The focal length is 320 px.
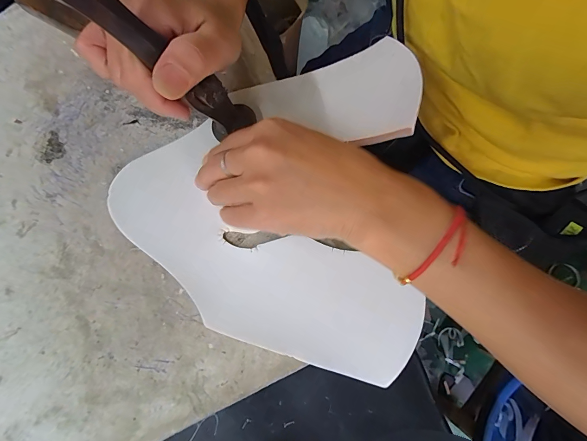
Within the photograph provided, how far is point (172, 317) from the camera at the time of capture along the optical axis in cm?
23.8

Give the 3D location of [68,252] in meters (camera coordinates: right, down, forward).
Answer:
(-0.179, 0.026, 0.252)

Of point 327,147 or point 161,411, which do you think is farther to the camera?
point 161,411

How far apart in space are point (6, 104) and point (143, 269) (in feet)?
0.645

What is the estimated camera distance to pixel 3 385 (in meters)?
0.234

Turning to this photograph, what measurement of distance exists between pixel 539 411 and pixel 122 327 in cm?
58.0

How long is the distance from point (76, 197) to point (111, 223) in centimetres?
3.8

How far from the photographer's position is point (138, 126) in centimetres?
26.9

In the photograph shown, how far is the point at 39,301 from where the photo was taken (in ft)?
0.805

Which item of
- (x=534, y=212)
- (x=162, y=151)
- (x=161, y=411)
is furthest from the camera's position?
(x=534, y=212)

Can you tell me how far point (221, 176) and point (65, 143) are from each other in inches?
6.50

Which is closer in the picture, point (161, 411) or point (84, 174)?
point (161, 411)

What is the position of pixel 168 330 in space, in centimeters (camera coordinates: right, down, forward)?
(-9.4, 8.2, 23.6)

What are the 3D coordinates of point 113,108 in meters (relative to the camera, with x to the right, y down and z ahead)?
(-0.156, -0.096, 0.273)

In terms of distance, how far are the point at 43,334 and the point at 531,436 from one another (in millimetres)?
619

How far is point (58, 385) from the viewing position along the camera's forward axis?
233mm

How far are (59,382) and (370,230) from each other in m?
0.251

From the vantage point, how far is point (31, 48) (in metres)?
0.285

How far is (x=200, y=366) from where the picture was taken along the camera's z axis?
0.231 m

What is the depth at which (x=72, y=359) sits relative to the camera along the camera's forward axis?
23.6cm

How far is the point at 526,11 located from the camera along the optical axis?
0.150 metres

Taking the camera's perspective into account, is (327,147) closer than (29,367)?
Yes

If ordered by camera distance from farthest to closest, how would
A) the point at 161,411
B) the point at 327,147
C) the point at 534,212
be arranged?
the point at 534,212 → the point at 161,411 → the point at 327,147
